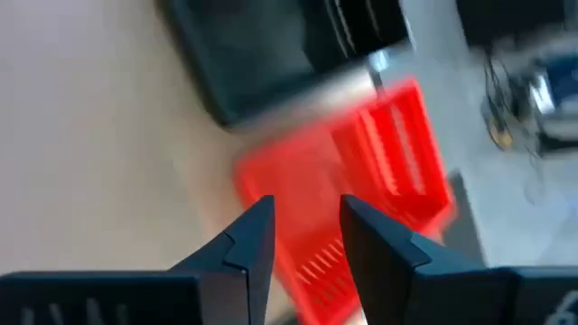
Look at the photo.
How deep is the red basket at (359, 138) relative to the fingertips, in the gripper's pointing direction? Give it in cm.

22.9cm.

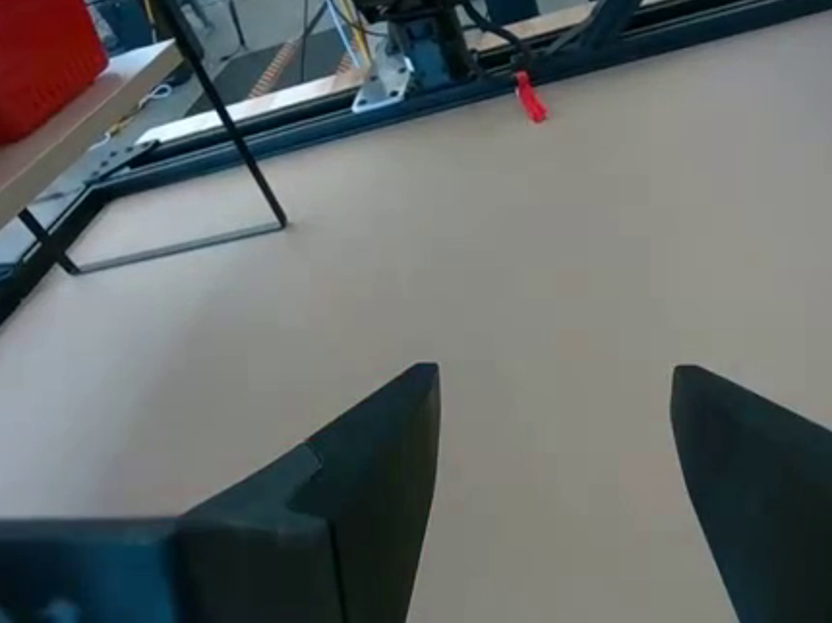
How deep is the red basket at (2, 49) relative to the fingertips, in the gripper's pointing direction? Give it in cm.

23.0cm.

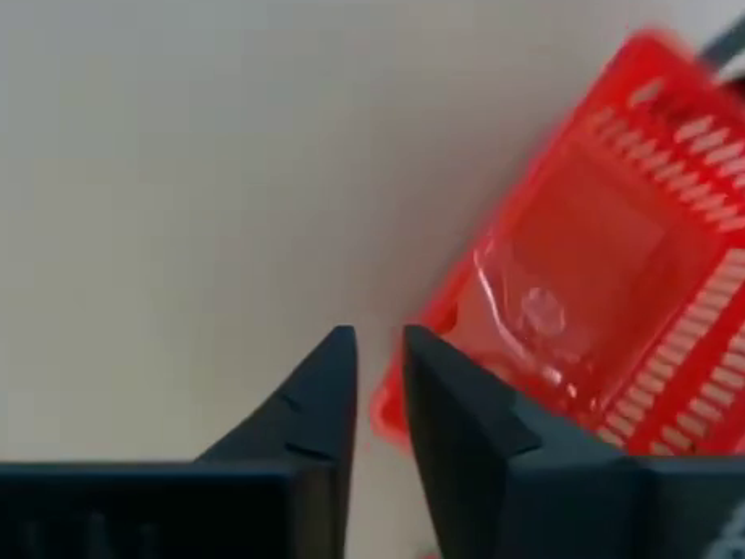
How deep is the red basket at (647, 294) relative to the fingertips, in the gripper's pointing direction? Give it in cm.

11.0cm.

